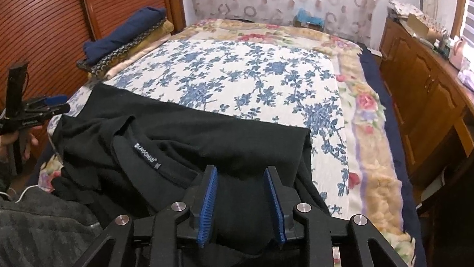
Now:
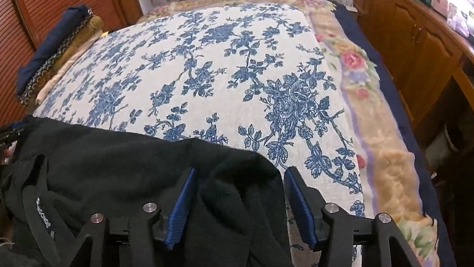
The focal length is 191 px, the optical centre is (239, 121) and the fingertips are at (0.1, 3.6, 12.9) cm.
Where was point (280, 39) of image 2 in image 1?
[315, 81]
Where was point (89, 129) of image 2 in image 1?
[185, 107]
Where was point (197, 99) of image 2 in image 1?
[266, 106]
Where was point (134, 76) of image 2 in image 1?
[218, 82]
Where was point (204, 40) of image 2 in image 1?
[267, 70]
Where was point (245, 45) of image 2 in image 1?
[294, 81]
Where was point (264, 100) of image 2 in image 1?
[303, 115]
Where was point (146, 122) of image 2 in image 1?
[234, 113]
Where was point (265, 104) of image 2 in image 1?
[304, 116]
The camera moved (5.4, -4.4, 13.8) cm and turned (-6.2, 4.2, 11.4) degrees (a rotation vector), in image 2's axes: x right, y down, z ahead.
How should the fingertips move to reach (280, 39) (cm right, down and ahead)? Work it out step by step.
Same point in image 1: (315, 81)
Lens distortion: too large to triangulate
Estimated depth: about 23.6 cm
Right of the camera: about 5.5 cm
Down from the camera: about -11.0 cm
From the fingertips = (right, down, depth) - fingertips = (5.5, -11.0, 23.6) - (0.1, 3.6, 12.9) = (5.4, -14.6, 10.7) cm
Is that point where the fingertips would close? no
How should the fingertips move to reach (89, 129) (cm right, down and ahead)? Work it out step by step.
Same point in image 1: (185, 107)
Lens distortion: too large to triangulate
Estimated depth: about 15.9 cm
Right of the camera: about -16.4 cm
Down from the camera: about 0.8 cm
From the fingertips = (right, down, depth) - fingertips = (-16.4, 0.8, 15.9) - (0.1, 3.6, 12.9) = (-16.5, -2.8, 3.0) cm
Is that point where the fingertips would close? no
